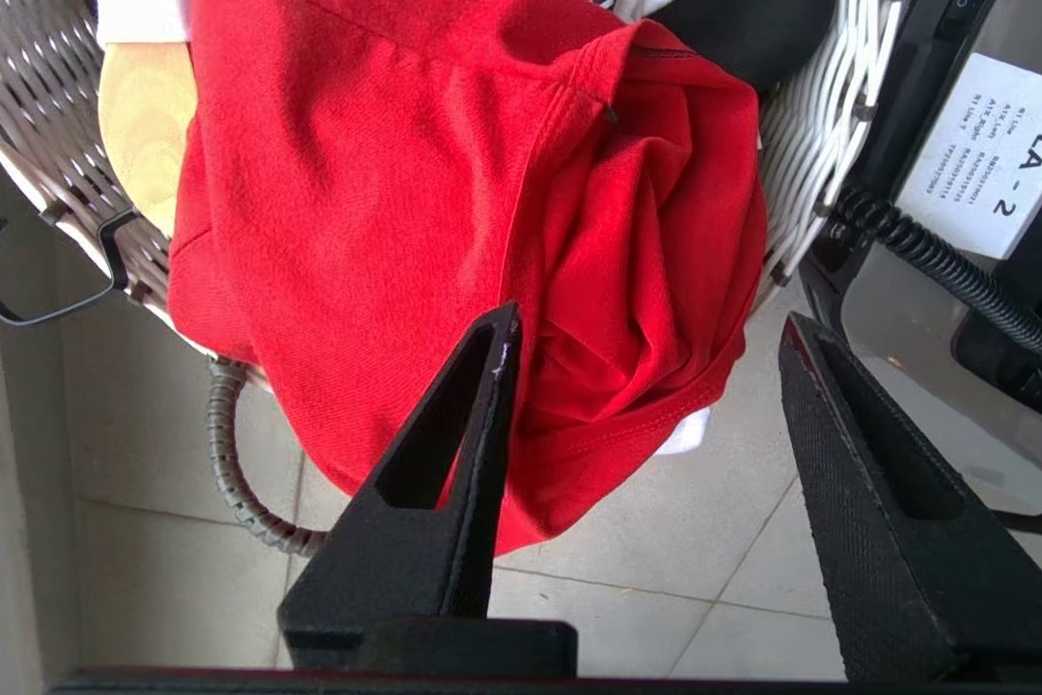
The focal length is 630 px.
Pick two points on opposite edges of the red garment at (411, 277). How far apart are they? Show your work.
Real size ~ 20.1 cm
Endpoints: (169, 277), (758, 277)
Size in pixels = 758 - 169 = 589 px
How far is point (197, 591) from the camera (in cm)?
81.7
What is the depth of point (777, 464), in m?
0.794
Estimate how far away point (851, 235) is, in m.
0.390
